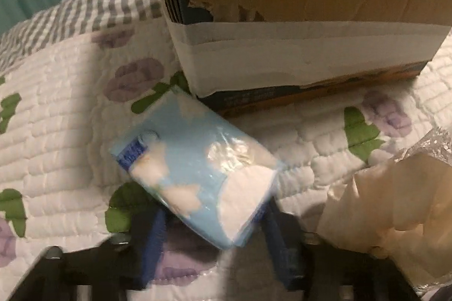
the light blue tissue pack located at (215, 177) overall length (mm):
70
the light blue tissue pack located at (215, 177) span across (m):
0.05
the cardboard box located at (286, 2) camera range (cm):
7
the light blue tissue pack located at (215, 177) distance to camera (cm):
10
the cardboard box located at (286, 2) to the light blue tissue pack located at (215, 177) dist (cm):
8
